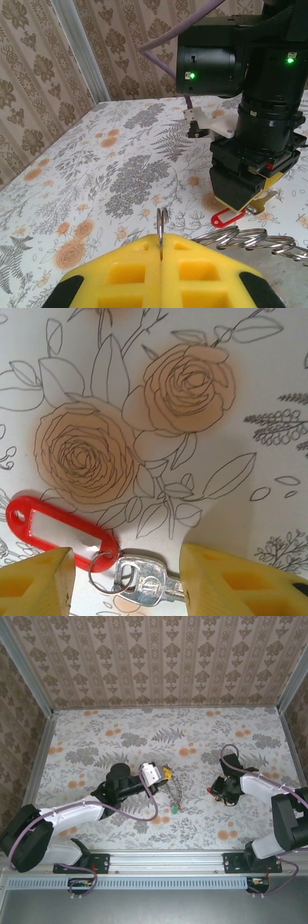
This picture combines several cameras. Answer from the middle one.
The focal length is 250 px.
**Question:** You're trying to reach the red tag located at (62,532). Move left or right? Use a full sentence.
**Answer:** For alignment with the red tag located at (62,532), the direction of travel is left.

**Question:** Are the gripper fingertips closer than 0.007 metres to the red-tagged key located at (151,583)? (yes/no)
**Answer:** No.

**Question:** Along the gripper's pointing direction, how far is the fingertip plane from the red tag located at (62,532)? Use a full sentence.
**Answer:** Projected onto the approach axis, the distance from the fingertips to the red tag located at (62,532) comes to 11 millimetres.

